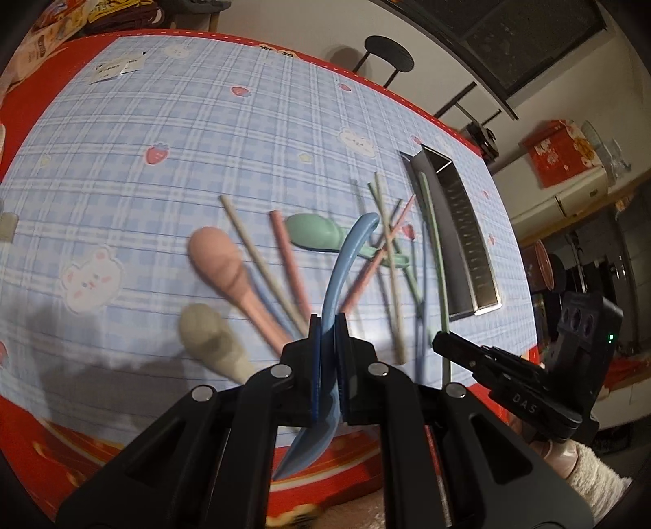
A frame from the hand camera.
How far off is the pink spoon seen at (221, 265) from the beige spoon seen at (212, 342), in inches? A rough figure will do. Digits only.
2
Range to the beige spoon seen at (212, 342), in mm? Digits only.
161
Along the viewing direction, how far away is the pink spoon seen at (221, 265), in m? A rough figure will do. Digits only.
0.18
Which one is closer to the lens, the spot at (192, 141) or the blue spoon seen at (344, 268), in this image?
blue spoon seen at (344, 268)
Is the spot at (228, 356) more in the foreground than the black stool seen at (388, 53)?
Yes.
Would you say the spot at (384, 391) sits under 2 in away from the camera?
No.
